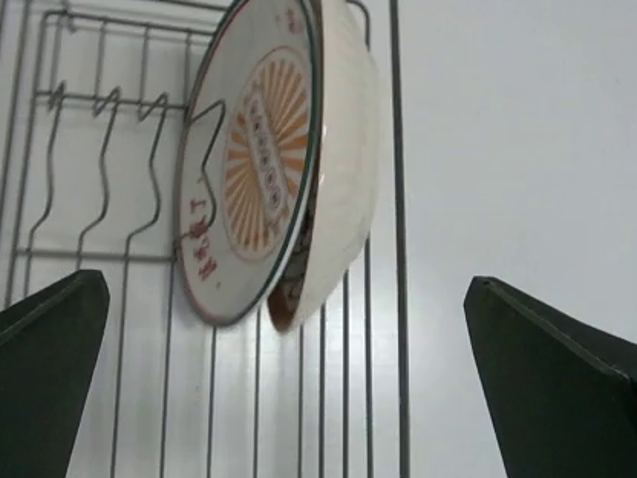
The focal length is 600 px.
What's the range from the camera to the point at 619,380? Roughly is fine. Tell me briefly. Answer: 9 centimetres, roughly.
In terms of depth, which comes first from the camera: the point at 495,391 or the point at 397,120? Answer in a sentence. Answer: That would be the point at 495,391.
Camera distance of the point at 596,265? Roughly is fine. Tell me briefly. Answer: 54 centimetres.
the point at 323,437 further than 30 centimetres from cam
Yes or no? Answer: Yes.
